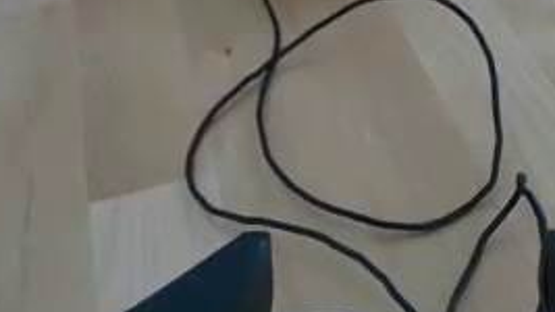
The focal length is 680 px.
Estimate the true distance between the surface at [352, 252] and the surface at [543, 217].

6.2 centimetres

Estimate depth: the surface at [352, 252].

20.5 centimetres

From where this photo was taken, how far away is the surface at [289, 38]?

27.1 centimetres

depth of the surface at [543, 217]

20.8 centimetres

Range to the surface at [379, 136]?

23.5 centimetres

